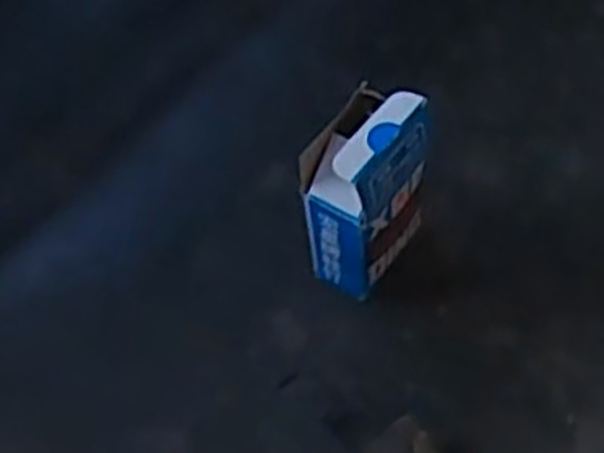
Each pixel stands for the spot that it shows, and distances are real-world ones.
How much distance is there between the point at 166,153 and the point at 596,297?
13.42 inches

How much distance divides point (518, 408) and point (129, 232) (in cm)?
30.9

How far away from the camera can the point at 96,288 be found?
0.70m

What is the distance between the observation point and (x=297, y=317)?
671 millimetres

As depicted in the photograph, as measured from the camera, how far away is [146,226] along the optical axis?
0.72 meters

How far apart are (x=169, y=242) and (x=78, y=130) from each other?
0.14 metres

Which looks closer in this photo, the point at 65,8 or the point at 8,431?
the point at 8,431

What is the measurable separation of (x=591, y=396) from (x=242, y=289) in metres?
0.25

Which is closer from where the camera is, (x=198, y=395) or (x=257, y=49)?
(x=198, y=395)

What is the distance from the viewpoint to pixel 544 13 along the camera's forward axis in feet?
2.61

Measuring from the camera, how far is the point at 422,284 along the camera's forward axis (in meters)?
0.68

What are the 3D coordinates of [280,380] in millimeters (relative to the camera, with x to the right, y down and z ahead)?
(-15, 104, 648)

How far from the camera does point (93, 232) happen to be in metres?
0.72

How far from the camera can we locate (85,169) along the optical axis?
76.1 cm

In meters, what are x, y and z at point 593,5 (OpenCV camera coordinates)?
(0.237, -0.180, 0.797)

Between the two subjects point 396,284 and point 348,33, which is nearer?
point 396,284

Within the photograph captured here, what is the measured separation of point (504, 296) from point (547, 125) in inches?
5.94

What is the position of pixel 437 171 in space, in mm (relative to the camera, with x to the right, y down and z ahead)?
(102, -41, 731)

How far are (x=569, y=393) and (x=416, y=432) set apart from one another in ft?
0.38

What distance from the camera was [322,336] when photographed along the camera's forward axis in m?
0.66

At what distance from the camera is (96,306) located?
68.8 cm

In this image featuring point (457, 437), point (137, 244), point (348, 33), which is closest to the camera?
point (457, 437)

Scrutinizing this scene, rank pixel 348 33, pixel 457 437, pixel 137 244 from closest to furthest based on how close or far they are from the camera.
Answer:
pixel 457 437
pixel 137 244
pixel 348 33
